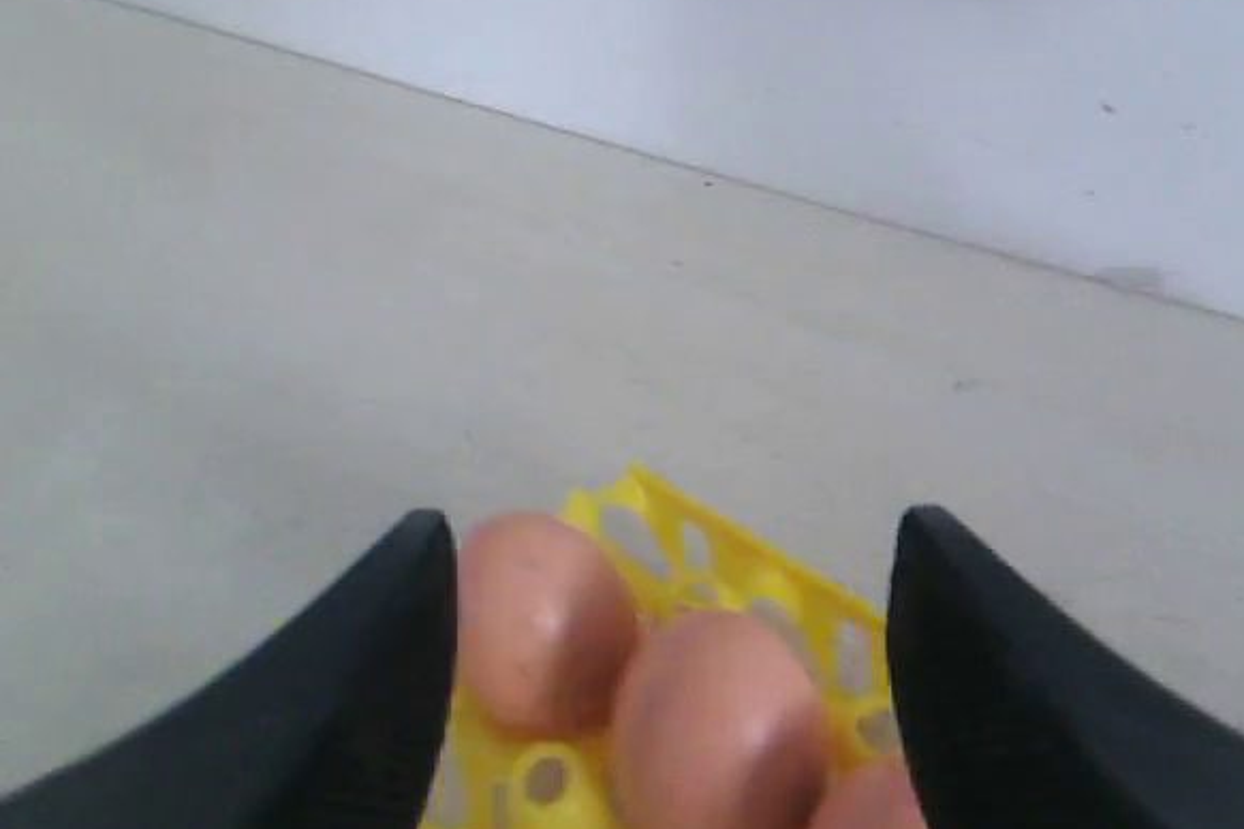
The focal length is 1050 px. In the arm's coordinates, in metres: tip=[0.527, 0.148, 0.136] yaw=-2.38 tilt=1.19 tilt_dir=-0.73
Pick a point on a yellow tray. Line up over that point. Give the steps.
Yellow tray: pixel (509, 798)
Spot straight below the gripper: below the picture
Error right in the picture ~ -0.054 m
Error up in the picture ~ 0.023 m
Picture right, in the arm's axes = (cos(yaw), sin(yaw)) = (cos(-2.38), sin(-2.38)) = (-0.724, -0.690)
Picture up, in the arm's axes = (-sin(yaw), cos(yaw)) = (0.690, -0.724)
Move = error right * picture right + error up * picture up = -0.054 * (-0.724, -0.690) + 0.023 * (0.690, -0.724) = (0.055, 0.021) m
Goal = tip + move = (0.527, 0.148) + (0.055, 0.021) = (0.582, 0.169) m
Distance to move = sqrt(0.055**2 + 0.021**2) = 0.059 m
Lined up to begin with (within 0.02 m)? 0.059 >= 0.02, so no
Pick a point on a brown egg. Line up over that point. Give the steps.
Brown egg: pixel (719, 716)
Spot straight below the gripper: below the picture
Error right in the picture ~ -0.006 m
Error up in the picture ~ 0.024 m
Picture right, in the arm's axes = (cos(yaw), sin(yaw)) = (cos(-2.38), sin(-2.38)) = (-0.724, -0.690)
Picture up, in the arm's axes = (-sin(yaw), cos(yaw)) = (0.690, -0.724)
Move = error right * picture right + error up * picture up = -0.006 * (-0.724, -0.690) + 0.024 * (0.690, -0.724) = (0.021, -0.013) m
Goal = tip + move = (0.527, 0.148) + (0.021, -0.013) = (0.548, 0.135) m
Distance to move = sqrt(0.021**2 + (-0.013)**2) = 0.025 m
Lined up to begin with (within 0.02 m)? 0.025 >= 0.02, so no
